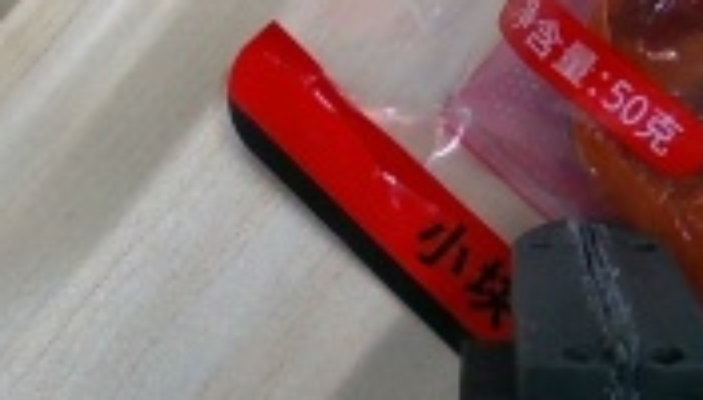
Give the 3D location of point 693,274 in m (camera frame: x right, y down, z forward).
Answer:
(0.036, 0.008, 0.086)

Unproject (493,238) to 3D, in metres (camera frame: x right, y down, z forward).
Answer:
(0.017, 0.004, 0.099)

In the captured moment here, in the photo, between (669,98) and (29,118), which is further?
(29,118)

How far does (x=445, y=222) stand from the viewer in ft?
0.35

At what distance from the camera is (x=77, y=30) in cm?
12.8

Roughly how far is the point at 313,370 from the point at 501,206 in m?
0.03

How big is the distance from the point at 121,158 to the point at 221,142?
1.3cm

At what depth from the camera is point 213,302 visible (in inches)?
4.50

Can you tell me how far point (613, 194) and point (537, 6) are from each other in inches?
0.86

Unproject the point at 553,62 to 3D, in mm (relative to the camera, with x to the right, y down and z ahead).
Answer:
(21, -15, 90)

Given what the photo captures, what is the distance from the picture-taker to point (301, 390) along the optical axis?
11.0 centimetres

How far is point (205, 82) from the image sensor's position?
12.4 centimetres

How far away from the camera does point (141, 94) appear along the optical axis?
0.12m

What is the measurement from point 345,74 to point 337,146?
0.51 inches

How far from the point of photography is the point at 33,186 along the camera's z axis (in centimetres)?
12.1

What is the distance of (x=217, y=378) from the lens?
0.365 ft

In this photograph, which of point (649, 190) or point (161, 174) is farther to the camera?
point (161, 174)

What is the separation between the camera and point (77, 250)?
11.7cm

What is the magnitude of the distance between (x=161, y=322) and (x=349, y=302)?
2.3cm
